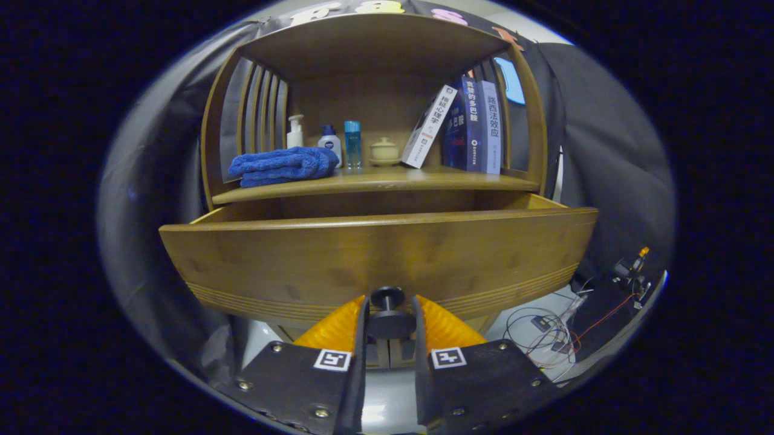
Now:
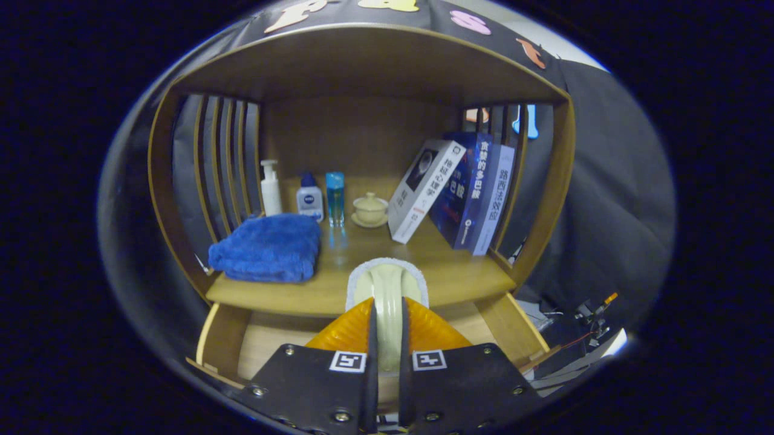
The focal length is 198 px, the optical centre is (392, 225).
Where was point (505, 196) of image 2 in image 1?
[499, 116]
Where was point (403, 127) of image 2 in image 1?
[407, 93]
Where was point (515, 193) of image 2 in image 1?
[506, 113]
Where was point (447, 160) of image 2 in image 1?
[443, 97]
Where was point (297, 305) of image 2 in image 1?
[305, 185]
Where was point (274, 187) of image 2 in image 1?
[299, 137]
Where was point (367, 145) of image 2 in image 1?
[380, 108]
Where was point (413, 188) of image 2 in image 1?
[420, 126]
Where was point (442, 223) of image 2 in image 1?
[453, 158]
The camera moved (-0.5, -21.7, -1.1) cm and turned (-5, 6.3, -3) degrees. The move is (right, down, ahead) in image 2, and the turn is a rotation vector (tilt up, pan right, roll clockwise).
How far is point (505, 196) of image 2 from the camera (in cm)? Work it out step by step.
Match in image 1: (499, 116)
Lens distortion: too large to triangulate
Depth by eye ≈ 32.4 cm
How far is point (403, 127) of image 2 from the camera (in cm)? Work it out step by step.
Match in image 1: (407, 93)
Lens distortion: too large to triangulate
Depth by eye ≈ 45.3 cm
